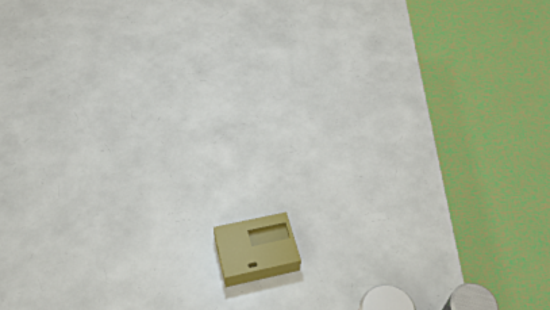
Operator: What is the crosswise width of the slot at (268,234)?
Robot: 0.029 metres
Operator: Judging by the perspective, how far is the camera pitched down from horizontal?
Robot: 54°
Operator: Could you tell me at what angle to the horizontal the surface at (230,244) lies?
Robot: 0°
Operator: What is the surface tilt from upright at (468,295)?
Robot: 90°
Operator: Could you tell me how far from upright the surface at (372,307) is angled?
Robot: 90°
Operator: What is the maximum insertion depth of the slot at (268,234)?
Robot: 0.010 metres
